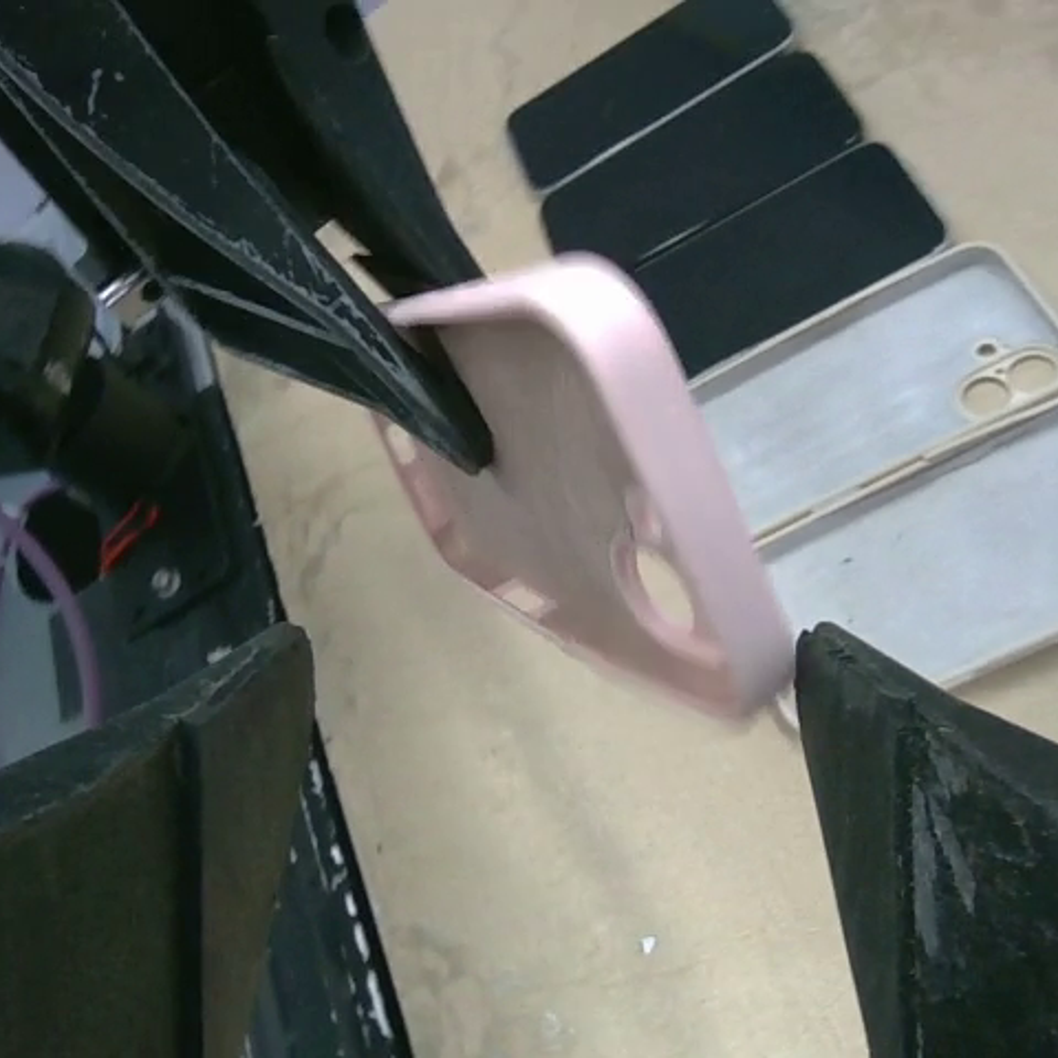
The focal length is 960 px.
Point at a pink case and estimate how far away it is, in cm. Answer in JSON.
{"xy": [549, 545], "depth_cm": 18.9}
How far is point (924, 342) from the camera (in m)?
0.364
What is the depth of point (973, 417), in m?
0.346
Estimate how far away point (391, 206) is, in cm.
18.1
